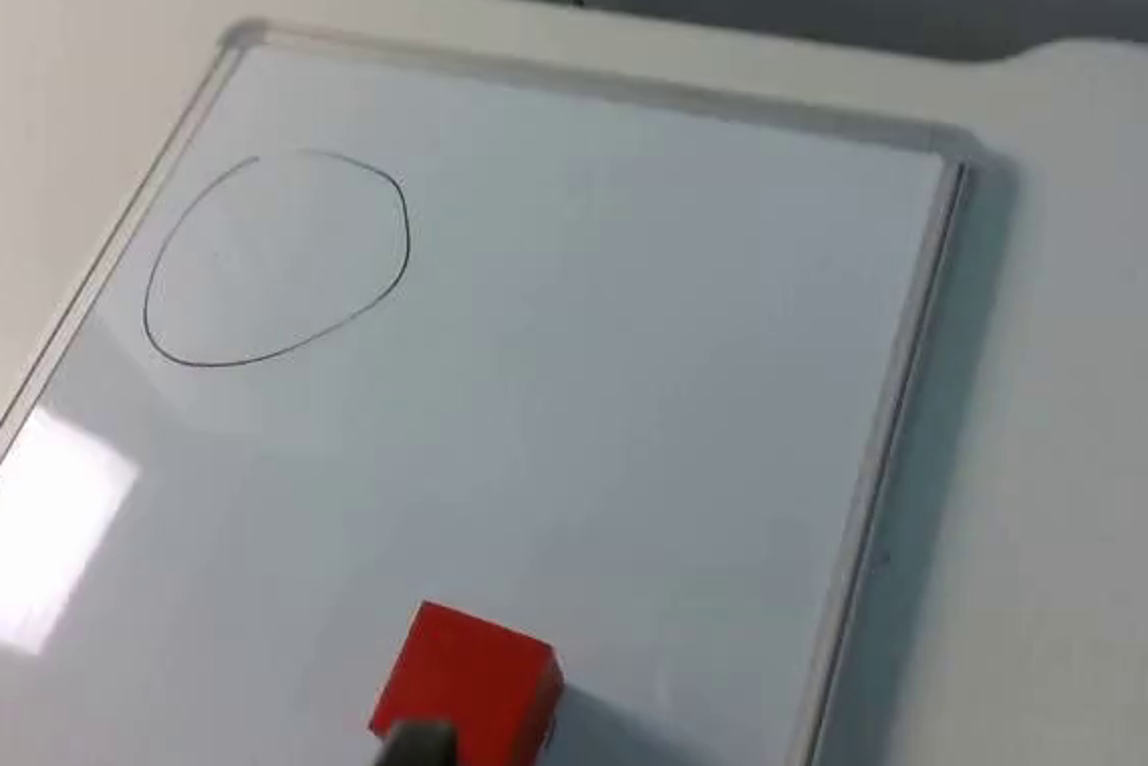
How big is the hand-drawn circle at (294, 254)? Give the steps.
Actual size ≈ 12.7 cm
Endpoints: (151, 273), (408, 240)
Size in the image = √((408 − 151)² + (273 − 240)²) = 259 px
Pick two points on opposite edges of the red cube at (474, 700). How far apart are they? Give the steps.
Actual size ≈ 6.0 cm
Endpoints: (393, 668), (546, 730)
Size in the image = √((546 − 393)² + (730 − 668)²) = 165 px
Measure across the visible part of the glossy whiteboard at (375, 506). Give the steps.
Actual size ≈ 37.6 cm
Endpoints: (21, 415), (840, 626)
Size in the image = √((840 − 21)² + (626 − 415)²) = 846 px
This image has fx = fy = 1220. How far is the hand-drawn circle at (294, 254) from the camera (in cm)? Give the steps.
Distance from the camera = focal length × actual size ÷ size in the image = 1220 × 12.7 ÷ 259 = 59.8 cm
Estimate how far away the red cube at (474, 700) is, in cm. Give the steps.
Distance from the camera = focal length × actual size ÷ size in the image = 1220 × 6.0 ÷ 165 = 44.4 cm
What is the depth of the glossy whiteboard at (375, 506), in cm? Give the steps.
Distance from the camera = focal length × actual size ÷ size in the image = 1220 × 37.6 ÷ 846 = 54.2 cm
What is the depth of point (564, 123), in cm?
58.4
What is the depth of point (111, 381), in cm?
57.0
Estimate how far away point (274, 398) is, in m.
0.547
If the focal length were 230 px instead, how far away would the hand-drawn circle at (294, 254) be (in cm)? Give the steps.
Distance from the camera = focal length × actual size ÷ size in the image = 230 × 12.7 ÷ 259 = 11.3 cm
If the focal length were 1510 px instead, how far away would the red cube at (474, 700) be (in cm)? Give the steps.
Distance from the camera = focal length × actual size ÷ size in the image = 1510 × 6.0 ÷ 165 = 54.9 cm
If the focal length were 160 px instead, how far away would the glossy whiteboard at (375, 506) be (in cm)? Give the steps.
Distance from the camera = focal length × actual size ÷ size in the image = 160 × 37.6 ÷ 846 = 7.1 cm
